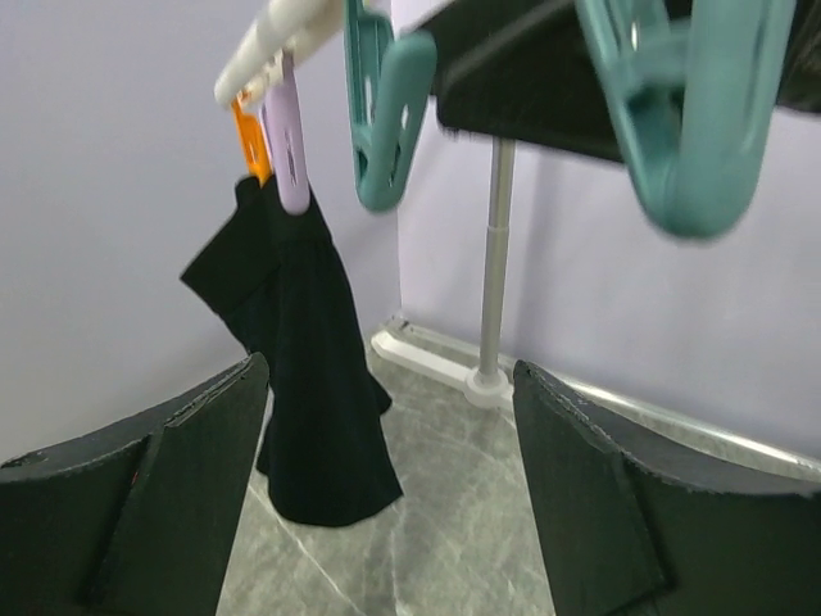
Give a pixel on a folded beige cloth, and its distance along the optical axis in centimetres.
can't see any folded beige cloth

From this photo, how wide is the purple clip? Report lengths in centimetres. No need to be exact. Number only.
2

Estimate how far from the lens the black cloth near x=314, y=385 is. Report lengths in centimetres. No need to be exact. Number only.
29

